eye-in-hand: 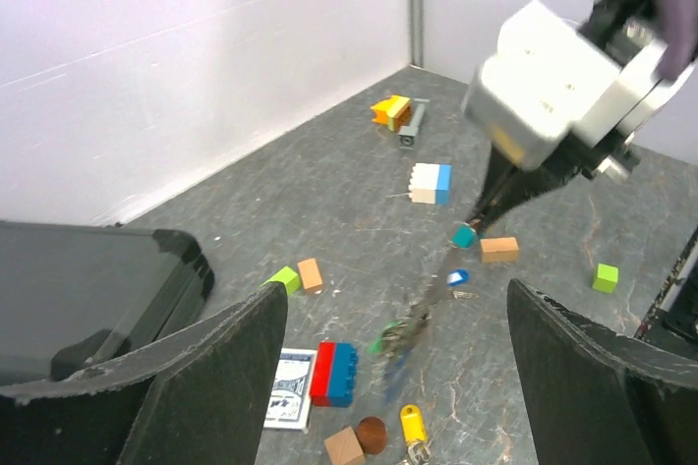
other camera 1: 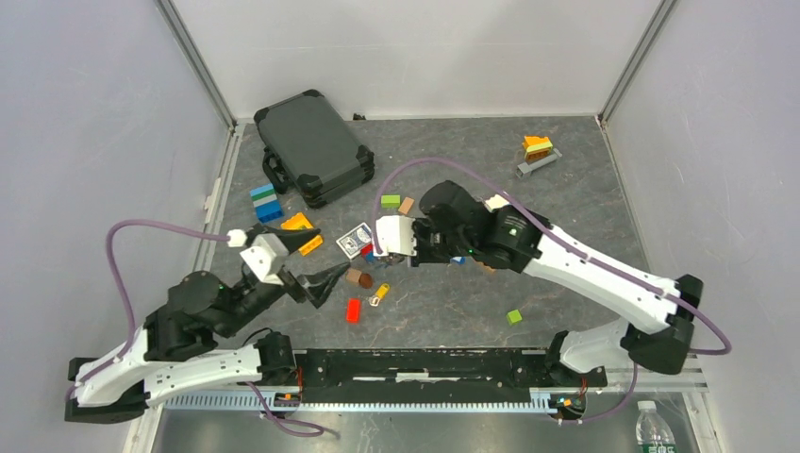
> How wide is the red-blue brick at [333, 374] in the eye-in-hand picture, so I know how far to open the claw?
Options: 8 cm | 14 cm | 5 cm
5 cm
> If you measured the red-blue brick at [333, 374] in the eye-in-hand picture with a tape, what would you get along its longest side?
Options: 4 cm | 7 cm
7 cm
